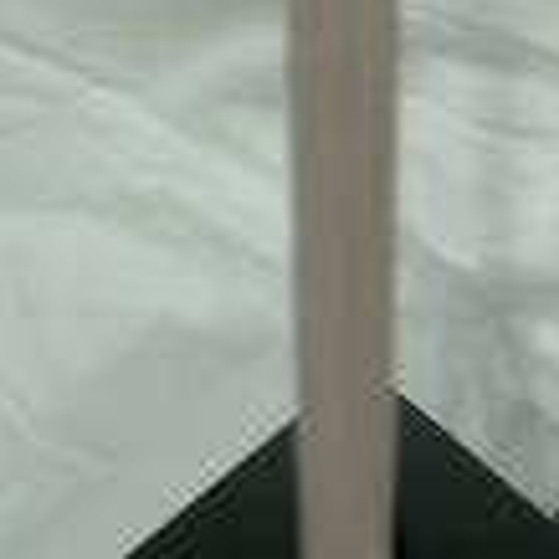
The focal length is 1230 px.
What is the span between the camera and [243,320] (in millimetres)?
225

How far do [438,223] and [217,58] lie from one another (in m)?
0.05

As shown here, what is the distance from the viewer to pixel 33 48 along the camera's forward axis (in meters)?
0.23

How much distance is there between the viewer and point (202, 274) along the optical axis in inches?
8.93

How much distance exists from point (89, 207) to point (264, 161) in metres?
0.04

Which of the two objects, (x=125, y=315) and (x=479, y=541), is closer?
(x=479, y=541)

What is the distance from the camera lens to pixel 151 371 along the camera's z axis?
230 mm

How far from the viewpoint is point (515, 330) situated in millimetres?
213

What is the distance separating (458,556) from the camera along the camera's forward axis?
4.89 inches

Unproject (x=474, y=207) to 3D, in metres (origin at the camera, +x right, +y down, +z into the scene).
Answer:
(0.033, -0.012, 0.208)

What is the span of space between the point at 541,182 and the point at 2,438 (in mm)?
111

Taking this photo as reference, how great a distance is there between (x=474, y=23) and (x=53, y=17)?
76 millimetres

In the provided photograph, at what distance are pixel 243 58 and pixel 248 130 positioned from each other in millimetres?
13

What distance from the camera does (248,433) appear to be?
0.23m

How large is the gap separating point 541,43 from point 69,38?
84 millimetres

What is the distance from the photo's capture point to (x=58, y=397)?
23.2cm

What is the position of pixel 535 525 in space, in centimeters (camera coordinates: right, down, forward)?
(2.7, 2.6, 13.0)

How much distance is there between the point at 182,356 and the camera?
0.23m

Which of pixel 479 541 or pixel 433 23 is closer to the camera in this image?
pixel 479 541

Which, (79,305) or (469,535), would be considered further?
(79,305)

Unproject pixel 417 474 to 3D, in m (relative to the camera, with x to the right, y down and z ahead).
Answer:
(0.016, 0.022, 0.140)
